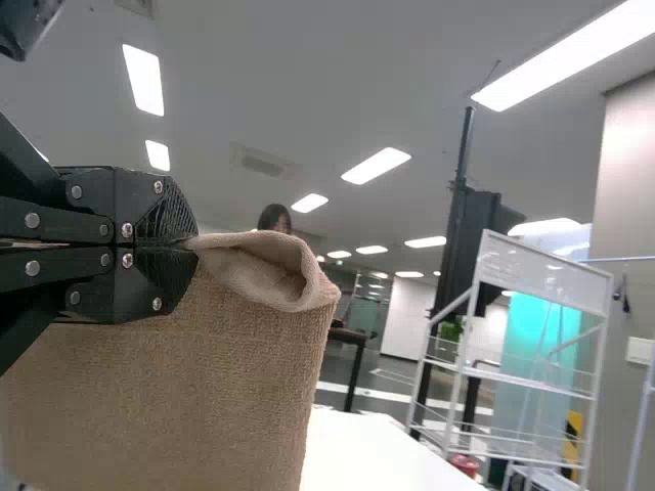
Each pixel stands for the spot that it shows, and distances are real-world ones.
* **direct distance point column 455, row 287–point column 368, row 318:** 574 centimetres
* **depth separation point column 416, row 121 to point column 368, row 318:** 434 centimetres
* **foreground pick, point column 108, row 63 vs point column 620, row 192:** point column 620, row 192
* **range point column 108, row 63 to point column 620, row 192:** 410 centimetres
